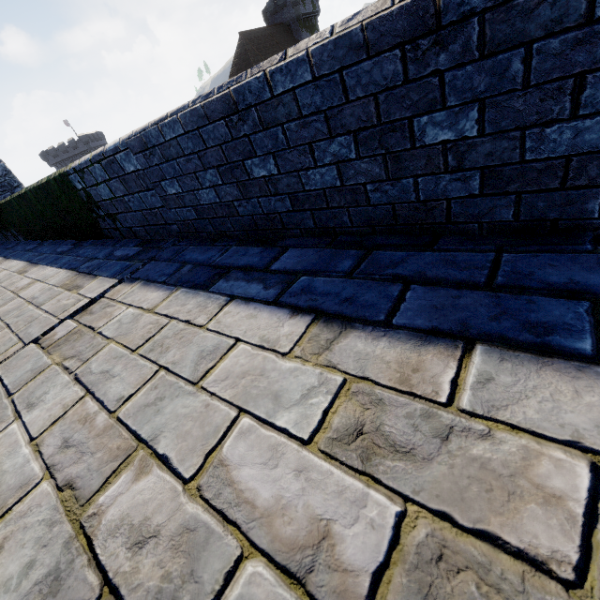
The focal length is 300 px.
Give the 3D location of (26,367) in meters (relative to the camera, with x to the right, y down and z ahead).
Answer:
(-1.85, 0.46, 2.03)

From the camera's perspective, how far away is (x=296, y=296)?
1.62 meters

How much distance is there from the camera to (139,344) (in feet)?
5.73

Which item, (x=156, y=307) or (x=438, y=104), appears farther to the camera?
(x=156, y=307)

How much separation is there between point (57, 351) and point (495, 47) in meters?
2.92

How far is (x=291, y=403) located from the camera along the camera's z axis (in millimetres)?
1079

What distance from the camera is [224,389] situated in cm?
126

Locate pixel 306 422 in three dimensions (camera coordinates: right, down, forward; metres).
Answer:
(0.02, 0.41, 1.00)

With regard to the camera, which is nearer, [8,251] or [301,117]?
[301,117]

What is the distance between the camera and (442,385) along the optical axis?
3.14 feet

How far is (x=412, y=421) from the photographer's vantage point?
91cm

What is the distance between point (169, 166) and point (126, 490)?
2.37 metres

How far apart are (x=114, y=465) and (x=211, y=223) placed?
207 cm

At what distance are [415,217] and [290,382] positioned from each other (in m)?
1.12

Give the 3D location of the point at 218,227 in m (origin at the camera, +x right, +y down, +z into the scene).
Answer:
(-0.73, -0.66, 2.71)

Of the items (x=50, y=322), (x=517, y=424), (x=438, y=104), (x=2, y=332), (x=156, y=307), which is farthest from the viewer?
(x=2, y=332)

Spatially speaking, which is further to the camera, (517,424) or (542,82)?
(542,82)

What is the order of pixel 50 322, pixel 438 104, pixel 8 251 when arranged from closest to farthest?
pixel 438 104 < pixel 50 322 < pixel 8 251

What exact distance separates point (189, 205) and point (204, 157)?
0.63 m

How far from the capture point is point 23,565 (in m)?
0.94

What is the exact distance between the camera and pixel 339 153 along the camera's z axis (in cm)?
162

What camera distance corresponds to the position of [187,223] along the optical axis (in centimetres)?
296

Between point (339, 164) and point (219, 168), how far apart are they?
3.27 feet
